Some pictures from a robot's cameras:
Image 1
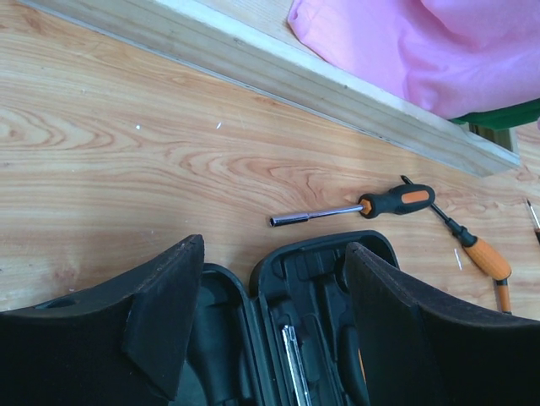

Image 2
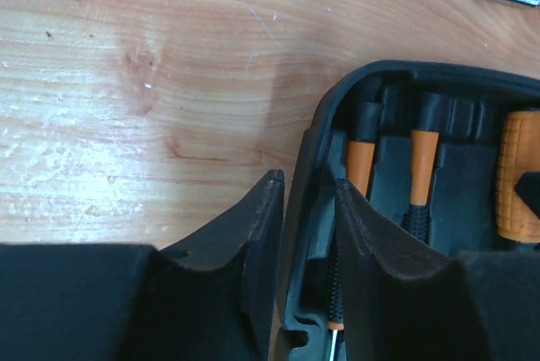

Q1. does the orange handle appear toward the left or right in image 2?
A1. right

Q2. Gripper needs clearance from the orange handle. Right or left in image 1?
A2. left

